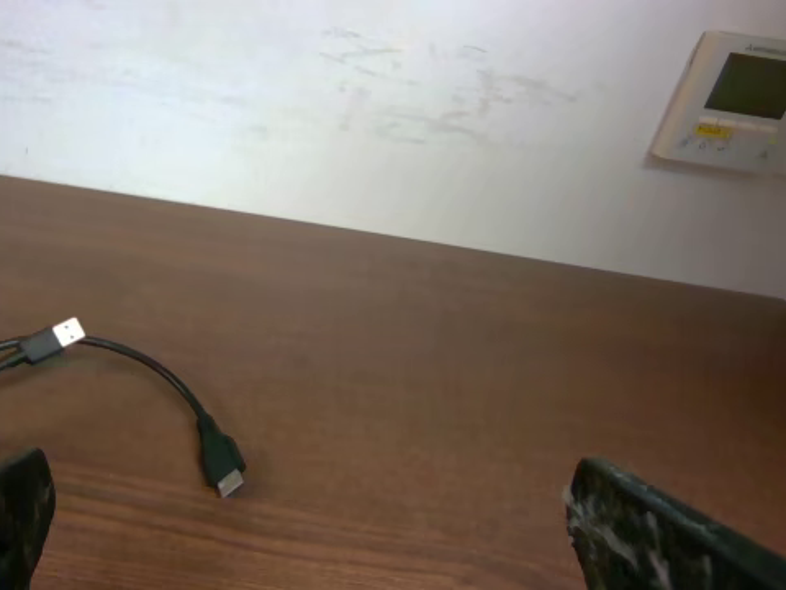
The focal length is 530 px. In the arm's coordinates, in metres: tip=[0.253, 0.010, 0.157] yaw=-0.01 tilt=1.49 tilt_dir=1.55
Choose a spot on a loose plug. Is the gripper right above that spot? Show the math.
Loose plug: pixel (225, 467)
Going straight down, the gripper lands: below the image
Error right in the image ≈ -0.030 m
Error up in the image ≈ 0.140 m
Image right, in the arm's axes = (cos(yaw), sin(yaw)) = (cos(-0.01), sin(-0.01)) = (1.000, -0.010)
Image up, in the arm's axes = (-sin(yaw), cos(yaw)) = (0.010, 1.000)
Move = error right · image right + error up · image up = -0.030 · (1.000, -0.010) + 0.140 · (0.010, 1.000) = (-0.029, 0.140) m
Goal = tip + move = (0.253, 0.010) + (-0.029, 0.140) = (0.224, 0.150) m
Length of the move = √((-0.029)² + 0.140²) = 0.143 m
Lined up (within 0.02 m)? 0.143 ≥ 0.02, so no
